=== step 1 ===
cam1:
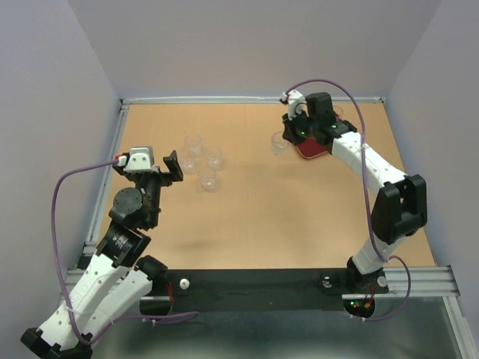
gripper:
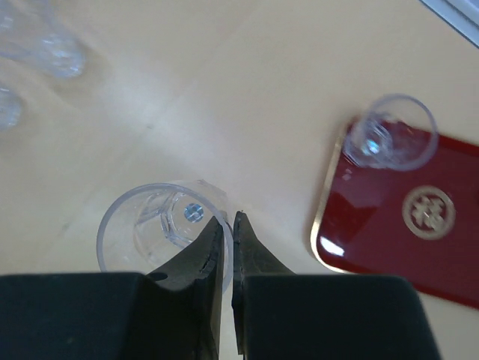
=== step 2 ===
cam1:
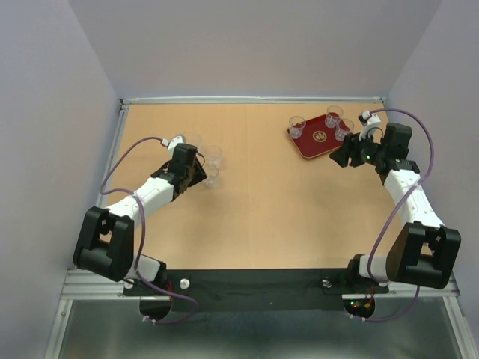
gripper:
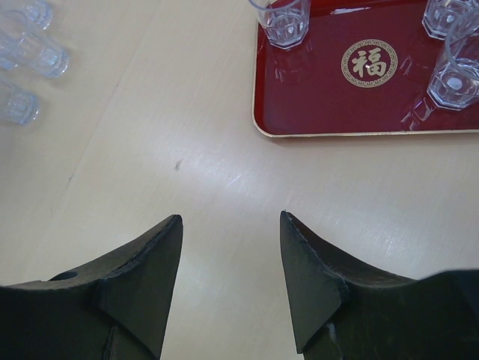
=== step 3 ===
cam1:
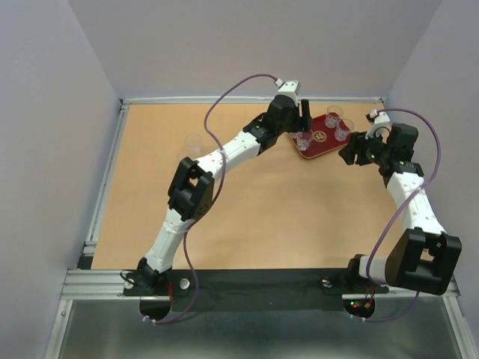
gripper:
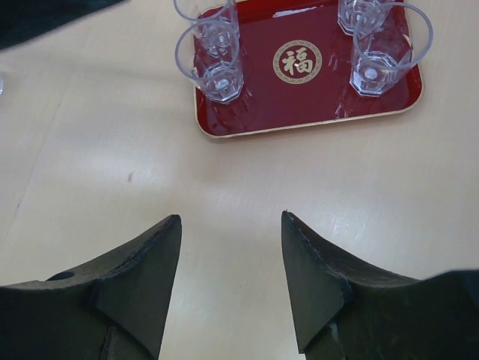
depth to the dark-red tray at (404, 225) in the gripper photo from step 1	31.2 cm.
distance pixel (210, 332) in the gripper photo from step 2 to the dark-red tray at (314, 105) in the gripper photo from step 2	26.0 cm.
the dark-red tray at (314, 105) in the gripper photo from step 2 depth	31.4 cm.
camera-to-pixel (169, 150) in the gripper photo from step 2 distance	35.6 cm.
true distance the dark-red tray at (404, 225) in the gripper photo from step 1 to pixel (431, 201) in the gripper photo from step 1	3.9 cm.
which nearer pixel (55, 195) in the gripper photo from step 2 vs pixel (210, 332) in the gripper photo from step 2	Pixel (210, 332) in the gripper photo from step 2.
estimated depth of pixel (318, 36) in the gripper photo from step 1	32.3 cm.
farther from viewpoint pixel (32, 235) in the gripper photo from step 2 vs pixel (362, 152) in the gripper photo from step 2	Pixel (32, 235) in the gripper photo from step 2.
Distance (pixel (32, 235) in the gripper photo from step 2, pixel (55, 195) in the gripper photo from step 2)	6.3 cm.
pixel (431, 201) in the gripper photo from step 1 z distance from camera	31.4 cm.
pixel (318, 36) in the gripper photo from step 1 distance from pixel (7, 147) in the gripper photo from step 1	36.0 cm.
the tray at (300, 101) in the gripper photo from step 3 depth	32.7 cm.
